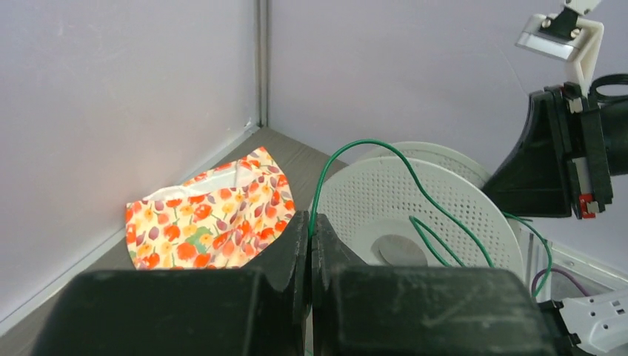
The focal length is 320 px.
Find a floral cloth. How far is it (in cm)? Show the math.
Pixel: (210, 230)
Opposite edges: (131, 257), (289, 190)
Size in the image = √((289 − 131)² + (257 − 190)²) = 172 px
Actual size ≈ 34.7 cm
Depth = focal length × actual size ÷ size in the image = 320 × 34.7 ÷ 172 = 64.6 cm
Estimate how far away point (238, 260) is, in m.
0.61
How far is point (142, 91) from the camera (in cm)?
58.6
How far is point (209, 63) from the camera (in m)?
0.70
